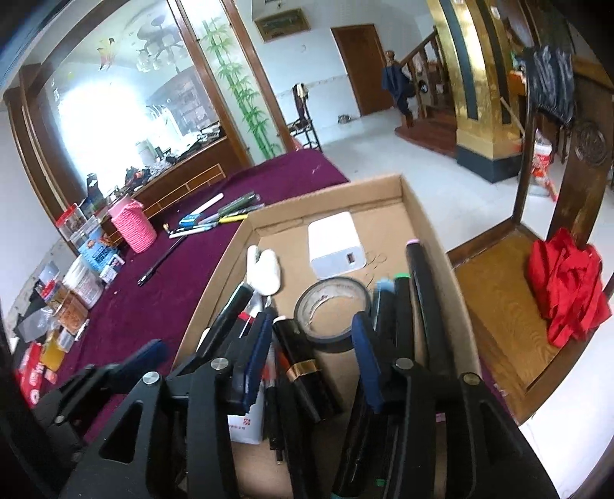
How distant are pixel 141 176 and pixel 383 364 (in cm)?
141.4

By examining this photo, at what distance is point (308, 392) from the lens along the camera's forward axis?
12.5cm

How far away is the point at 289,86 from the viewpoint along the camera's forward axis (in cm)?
341.8

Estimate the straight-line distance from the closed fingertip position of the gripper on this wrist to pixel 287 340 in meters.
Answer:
0.03

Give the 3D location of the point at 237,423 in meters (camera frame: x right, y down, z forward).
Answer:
(-0.045, 0.103, 0.118)

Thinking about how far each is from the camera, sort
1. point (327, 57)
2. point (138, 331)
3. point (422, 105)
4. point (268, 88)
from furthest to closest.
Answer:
1. point (327, 57)
2. point (422, 105)
3. point (268, 88)
4. point (138, 331)

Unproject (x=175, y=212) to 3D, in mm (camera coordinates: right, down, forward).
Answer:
(-376, -135, 586)

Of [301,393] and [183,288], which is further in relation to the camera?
[183,288]

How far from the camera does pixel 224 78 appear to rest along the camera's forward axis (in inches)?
36.14

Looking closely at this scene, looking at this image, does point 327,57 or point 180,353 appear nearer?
point 180,353

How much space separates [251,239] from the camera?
298 millimetres

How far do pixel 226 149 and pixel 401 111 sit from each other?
8.138 ft

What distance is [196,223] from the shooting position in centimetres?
44.8

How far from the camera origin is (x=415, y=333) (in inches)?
5.67

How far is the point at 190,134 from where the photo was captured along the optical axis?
105.9 cm

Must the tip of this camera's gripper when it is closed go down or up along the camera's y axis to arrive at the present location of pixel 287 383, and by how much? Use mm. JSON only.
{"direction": "down", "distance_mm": 42}

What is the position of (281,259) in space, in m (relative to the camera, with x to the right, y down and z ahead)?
(-0.029, -0.001, 0.259)

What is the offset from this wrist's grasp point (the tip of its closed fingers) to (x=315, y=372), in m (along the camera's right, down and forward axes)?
(0.003, 0.032, 0.003)

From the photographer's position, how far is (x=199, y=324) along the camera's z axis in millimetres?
195

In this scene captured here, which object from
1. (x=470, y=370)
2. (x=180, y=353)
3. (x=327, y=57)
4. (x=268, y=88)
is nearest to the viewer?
(x=470, y=370)

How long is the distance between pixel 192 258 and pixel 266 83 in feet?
3.52

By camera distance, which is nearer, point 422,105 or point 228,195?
point 228,195

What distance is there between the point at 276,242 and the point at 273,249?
0.041 ft

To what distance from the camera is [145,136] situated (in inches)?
39.14

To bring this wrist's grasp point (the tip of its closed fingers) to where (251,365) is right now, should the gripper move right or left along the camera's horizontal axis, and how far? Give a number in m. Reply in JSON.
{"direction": "left", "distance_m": 0.022}

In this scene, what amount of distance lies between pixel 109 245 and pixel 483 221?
176.8 cm

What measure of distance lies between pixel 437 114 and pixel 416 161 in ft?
3.56
